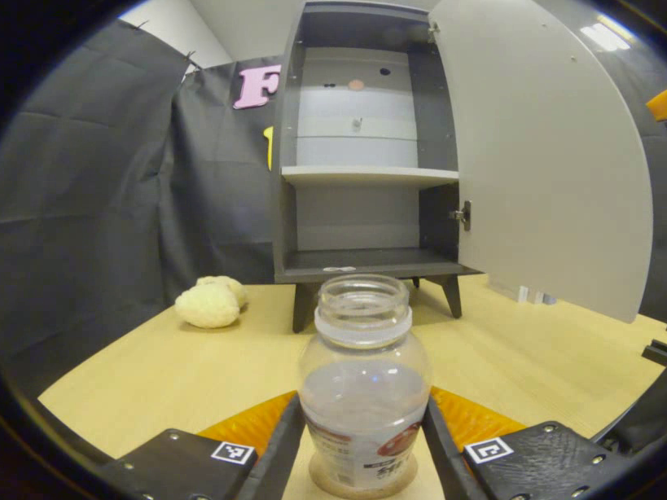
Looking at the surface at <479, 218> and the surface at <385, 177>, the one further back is the surface at <385, 177>.
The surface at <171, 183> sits 103 centimetres from the camera.
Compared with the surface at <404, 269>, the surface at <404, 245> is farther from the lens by 27 centimetres.
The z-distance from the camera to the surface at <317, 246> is 71 centimetres.
